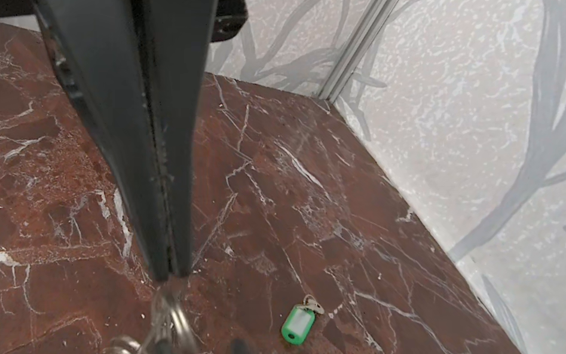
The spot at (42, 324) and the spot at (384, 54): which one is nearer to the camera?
the spot at (42, 324)
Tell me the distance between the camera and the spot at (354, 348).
roughly 448mm
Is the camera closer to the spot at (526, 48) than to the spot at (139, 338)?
no
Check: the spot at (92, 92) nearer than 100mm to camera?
yes
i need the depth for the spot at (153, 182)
roughly 93mm
